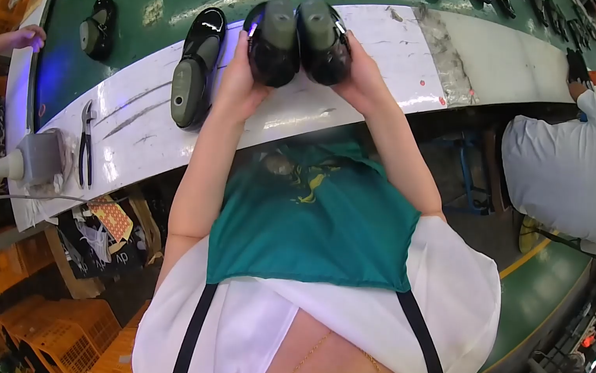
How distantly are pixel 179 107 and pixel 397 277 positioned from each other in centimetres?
34.5

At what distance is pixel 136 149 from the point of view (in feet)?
1.26

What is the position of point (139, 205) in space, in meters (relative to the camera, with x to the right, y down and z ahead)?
(-0.489, 0.056, 0.625)

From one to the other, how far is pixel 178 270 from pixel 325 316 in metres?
0.19

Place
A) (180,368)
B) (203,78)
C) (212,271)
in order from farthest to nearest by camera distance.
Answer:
(203,78) > (212,271) > (180,368)

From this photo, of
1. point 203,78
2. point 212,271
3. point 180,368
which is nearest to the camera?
point 180,368

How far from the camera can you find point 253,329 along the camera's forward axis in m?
0.17

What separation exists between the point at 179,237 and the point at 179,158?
149 millimetres

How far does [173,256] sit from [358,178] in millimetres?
314

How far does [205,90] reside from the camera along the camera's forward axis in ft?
1.09

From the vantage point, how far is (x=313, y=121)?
40.3cm

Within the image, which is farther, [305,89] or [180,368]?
[305,89]

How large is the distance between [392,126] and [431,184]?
10.5 centimetres

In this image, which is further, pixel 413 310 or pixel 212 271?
pixel 212 271

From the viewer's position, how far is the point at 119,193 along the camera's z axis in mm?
518

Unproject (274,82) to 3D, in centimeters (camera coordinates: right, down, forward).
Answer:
(-2.8, -13.1, 28.1)

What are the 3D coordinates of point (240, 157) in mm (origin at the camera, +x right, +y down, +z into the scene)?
(-111, -57, 460)

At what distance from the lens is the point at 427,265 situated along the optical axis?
216 millimetres

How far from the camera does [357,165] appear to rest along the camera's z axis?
456 mm

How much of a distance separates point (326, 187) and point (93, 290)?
98.0cm

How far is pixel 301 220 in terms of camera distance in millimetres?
302

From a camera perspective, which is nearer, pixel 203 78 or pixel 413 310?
pixel 413 310

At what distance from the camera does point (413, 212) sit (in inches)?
11.42
